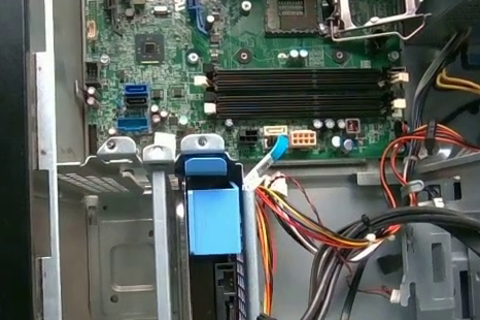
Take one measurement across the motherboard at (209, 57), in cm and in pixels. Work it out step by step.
Physical size ≈ 24.5 cm
Opposite edges: (86, 57), (400, 57)
Size in pixels = 400 - 86 = 314 px
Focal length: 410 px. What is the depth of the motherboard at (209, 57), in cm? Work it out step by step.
Distance from the camera = focal length × physical size / size in pixels = 410 × 24.5 / 314 = 32.0 cm
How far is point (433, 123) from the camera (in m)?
0.287
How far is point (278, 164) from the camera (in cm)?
31.9
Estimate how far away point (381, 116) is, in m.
0.318
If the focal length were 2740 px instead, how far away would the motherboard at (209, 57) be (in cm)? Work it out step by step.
Distance from the camera = focal length × physical size / size in pixels = 2740 × 24.5 / 314 = 213.8 cm
